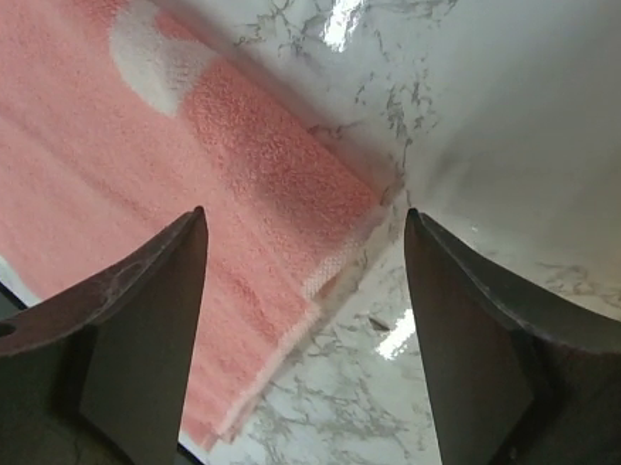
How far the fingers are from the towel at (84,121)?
11.5 cm.
